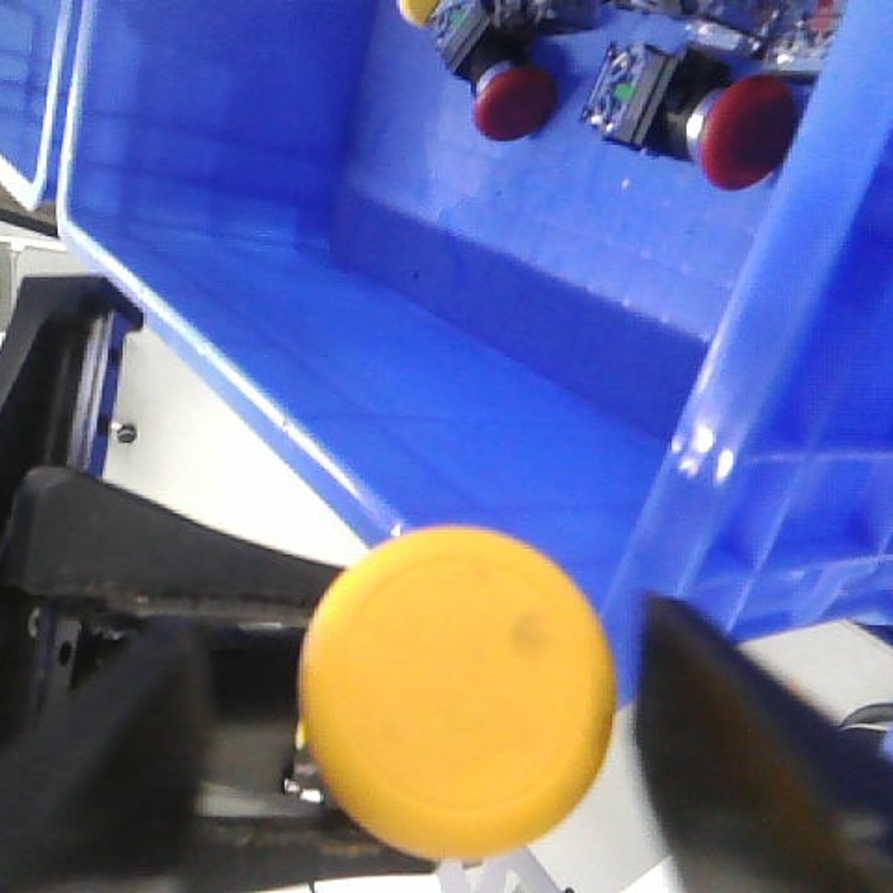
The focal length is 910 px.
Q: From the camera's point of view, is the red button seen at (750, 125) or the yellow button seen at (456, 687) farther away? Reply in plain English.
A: Looking at the yellow button seen at (456, 687) and the red button seen at (750, 125), the one further back is the red button.
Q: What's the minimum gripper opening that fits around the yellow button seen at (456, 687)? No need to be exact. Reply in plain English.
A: The estimated width of the yellow button seen at (456, 687) is 3 cm.
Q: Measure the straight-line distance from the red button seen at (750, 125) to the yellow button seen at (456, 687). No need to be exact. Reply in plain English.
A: Straight-line distance, the red button seen at (750, 125) to the yellow button seen at (456, 687): 27 cm.
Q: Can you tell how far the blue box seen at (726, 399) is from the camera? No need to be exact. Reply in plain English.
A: The blue box seen at (726, 399) appears at a camera distance of 16 cm.
